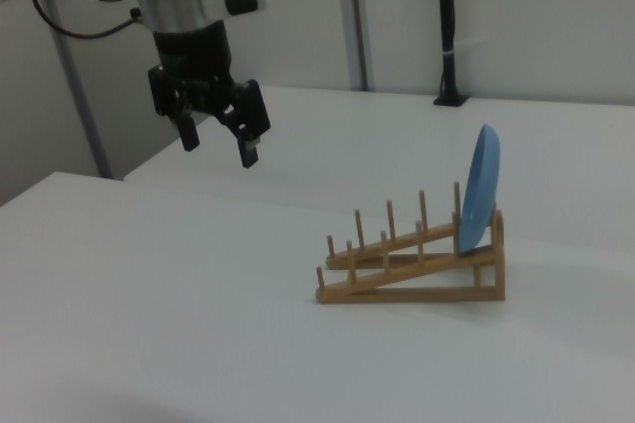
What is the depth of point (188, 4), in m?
0.72
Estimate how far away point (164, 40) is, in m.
0.75
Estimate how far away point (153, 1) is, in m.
0.71
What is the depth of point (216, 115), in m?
0.81
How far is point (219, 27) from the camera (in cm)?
76.4
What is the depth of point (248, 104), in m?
0.78
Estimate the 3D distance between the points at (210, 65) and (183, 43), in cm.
3.6
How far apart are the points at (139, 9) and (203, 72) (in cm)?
8.8
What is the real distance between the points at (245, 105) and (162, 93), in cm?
12.7
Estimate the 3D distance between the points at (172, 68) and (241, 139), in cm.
10.5
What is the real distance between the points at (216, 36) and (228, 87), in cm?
5.5
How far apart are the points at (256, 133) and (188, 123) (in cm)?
12.0
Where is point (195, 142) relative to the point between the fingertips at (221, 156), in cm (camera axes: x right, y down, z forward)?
-3.4, -1.9, 2.0
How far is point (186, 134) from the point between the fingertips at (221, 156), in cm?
5.0
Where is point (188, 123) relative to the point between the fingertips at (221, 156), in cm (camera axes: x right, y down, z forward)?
-3.9, -3.9, 0.1
